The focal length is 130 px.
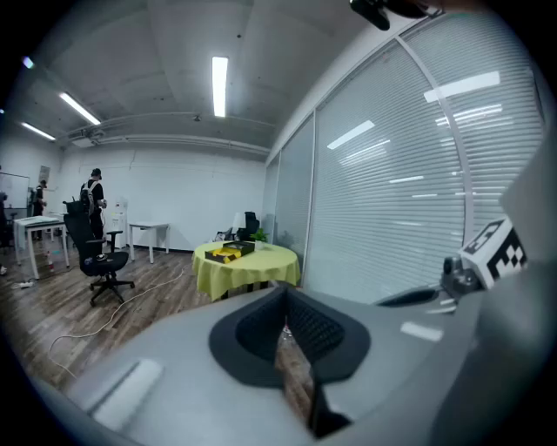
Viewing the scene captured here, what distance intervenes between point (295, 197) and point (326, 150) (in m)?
0.676

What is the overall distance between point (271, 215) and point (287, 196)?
77.0 cm

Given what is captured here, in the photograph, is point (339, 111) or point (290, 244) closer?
point (339, 111)

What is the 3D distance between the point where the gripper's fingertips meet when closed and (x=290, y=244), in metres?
1.528

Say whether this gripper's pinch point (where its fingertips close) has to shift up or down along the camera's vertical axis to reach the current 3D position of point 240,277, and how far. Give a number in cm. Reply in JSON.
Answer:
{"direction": "down", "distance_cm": 30.2}

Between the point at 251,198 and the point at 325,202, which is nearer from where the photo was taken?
the point at 325,202

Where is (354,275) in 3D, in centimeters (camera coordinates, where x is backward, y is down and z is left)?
(-71.7, 32.4, -46.0)

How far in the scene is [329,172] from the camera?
3.345 feet

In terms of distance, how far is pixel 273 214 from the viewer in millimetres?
2336

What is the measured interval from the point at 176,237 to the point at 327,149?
11.987ft

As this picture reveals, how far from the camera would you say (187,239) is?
289.5cm

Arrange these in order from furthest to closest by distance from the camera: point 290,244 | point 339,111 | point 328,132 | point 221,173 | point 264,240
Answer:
point 221,173 → point 290,244 → point 264,240 → point 328,132 → point 339,111

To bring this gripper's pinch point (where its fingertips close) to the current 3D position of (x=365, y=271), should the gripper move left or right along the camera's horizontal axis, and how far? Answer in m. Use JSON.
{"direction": "right", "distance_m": 0.480}

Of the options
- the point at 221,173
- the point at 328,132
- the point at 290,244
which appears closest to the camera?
the point at 328,132

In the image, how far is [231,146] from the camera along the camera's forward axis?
9.289 ft

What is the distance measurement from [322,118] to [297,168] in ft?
2.162

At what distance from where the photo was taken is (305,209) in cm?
134.0

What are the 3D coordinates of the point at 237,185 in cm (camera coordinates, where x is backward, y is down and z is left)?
(-329.5, -101.4, 113.9)

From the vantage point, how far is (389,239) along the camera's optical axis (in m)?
0.540

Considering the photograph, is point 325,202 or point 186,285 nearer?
point 325,202

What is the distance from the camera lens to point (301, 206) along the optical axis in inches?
56.39

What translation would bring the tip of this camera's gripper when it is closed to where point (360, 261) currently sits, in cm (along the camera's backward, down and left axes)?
(-58.0, 17.4, -46.8)

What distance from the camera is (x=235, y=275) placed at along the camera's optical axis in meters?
0.804

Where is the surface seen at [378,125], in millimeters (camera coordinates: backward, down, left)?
(-566, -585, -585)

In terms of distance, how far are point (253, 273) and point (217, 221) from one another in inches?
108.16

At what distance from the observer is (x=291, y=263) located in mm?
1048

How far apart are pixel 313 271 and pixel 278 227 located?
1.045 m
